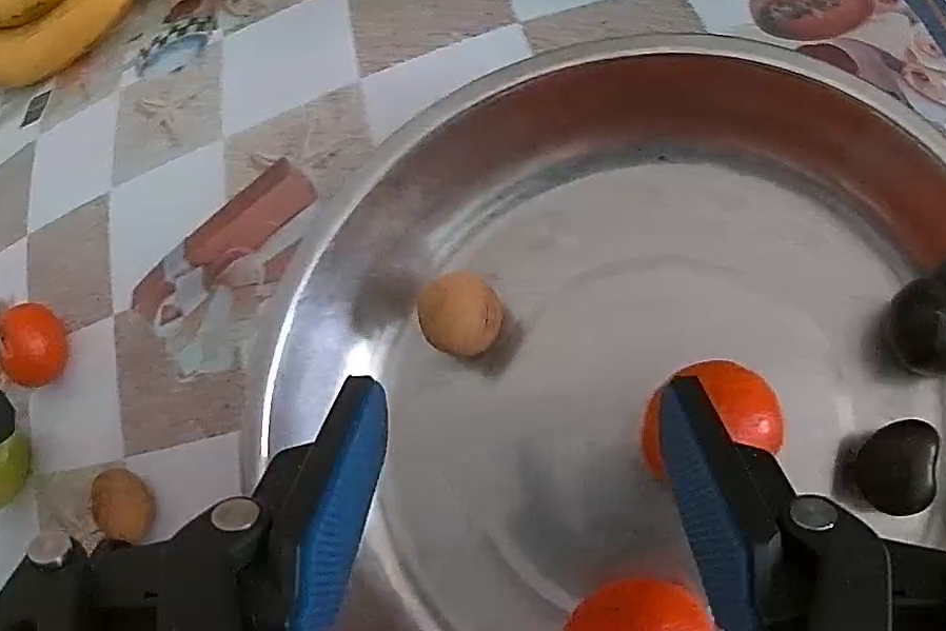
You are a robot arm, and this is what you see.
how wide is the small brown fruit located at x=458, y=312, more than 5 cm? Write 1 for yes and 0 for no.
0
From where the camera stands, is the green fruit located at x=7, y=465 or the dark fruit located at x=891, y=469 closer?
the dark fruit
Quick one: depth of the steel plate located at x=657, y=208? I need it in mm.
204 mm
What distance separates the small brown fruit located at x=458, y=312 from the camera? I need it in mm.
188 mm
